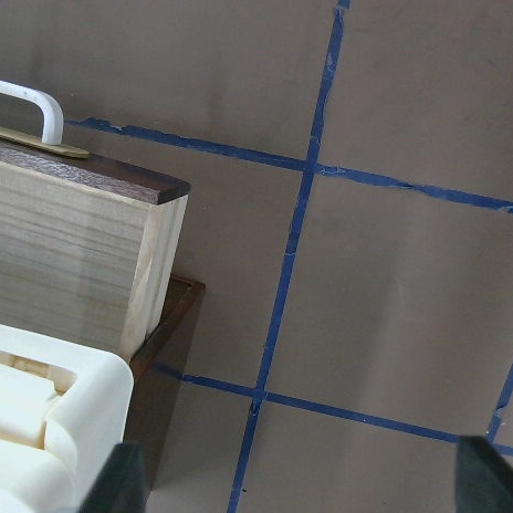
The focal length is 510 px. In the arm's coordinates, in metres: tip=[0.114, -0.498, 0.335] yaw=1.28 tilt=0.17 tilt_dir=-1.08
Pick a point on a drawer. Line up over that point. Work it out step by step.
Drawer: at (34, 255)
Going straight down, the gripper lands at: (313, 252)
Error right in the image ≈ -0.207 m
Error up in the image ≈ 0.019 m
Image right, in the arm's axes = (cos(yaw), sin(yaw)) = (cos(1.28), sin(1.28)) = (0.287, 0.958)
Image up, in the arm's axes = (-sin(yaw), cos(yaw)) = (-0.958, 0.287)
Move = error right · image right + error up · image up = -0.207 · (0.287, 0.958) + 0.019 · (-0.958, 0.287) = (-0.078, -0.193) m
New position = tip + move = (0.114, -0.498) + (-0.078, -0.193) = (0.036, -0.691) m
Distance to move = √((-0.078)² + (-0.193)²) = 0.208 m
Lined up before moving (within 0.02 m)? 0.208 ≥ 0.02, so no
